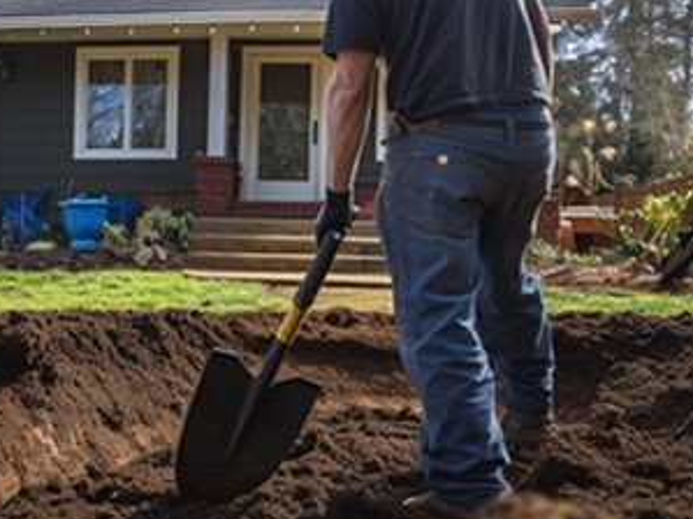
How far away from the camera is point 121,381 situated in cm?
407

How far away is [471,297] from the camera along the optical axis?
2.60 metres

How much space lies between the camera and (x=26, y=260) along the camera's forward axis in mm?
9468

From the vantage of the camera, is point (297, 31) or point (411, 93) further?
point (297, 31)

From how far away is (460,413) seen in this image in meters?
2.56

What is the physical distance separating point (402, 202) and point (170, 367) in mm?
2106

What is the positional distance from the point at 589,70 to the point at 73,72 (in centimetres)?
2045

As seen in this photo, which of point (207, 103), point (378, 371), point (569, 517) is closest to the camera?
point (569, 517)

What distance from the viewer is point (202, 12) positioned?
446 inches

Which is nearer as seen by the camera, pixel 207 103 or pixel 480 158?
pixel 480 158

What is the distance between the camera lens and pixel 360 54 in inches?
105

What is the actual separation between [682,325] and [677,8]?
22.7m

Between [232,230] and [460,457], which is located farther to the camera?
[232,230]

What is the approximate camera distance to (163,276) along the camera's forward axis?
331 inches

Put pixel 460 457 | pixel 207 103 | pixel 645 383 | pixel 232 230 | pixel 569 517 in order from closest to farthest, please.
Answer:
pixel 569 517 → pixel 460 457 → pixel 645 383 → pixel 232 230 → pixel 207 103

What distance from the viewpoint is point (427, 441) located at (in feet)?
8.70

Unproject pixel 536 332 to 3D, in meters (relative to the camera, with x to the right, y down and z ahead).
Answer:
(0.55, 0.21, 3.12)

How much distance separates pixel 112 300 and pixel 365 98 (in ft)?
14.1

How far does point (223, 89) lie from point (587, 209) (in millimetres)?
7116

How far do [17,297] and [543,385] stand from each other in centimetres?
421

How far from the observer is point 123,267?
30.7 feet

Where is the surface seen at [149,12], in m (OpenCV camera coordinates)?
(-2.27, -2.86, 11.37)

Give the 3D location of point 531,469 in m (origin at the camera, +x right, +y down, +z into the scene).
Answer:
(0.52, 0.60, 3.03)
